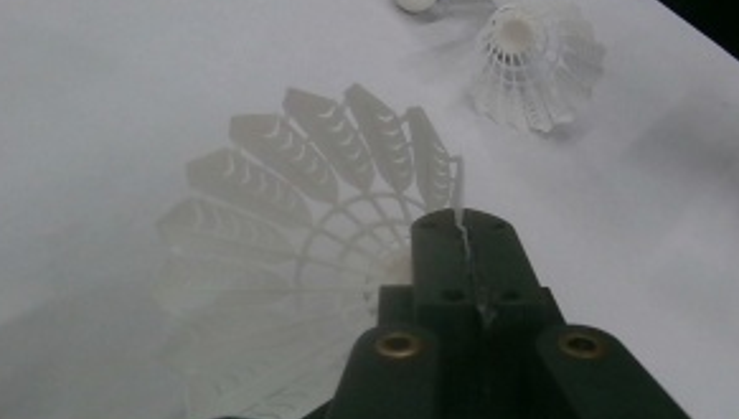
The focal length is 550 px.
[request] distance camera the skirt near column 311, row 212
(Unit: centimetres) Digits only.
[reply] 16.4
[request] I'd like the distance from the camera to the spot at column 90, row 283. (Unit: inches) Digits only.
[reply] 6.3
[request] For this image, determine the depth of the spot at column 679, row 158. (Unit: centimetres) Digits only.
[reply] 30.0
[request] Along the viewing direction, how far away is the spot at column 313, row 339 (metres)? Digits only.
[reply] 0.160
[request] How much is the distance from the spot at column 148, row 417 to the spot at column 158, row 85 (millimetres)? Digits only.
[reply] 127
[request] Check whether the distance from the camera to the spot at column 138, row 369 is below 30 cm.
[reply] Yes
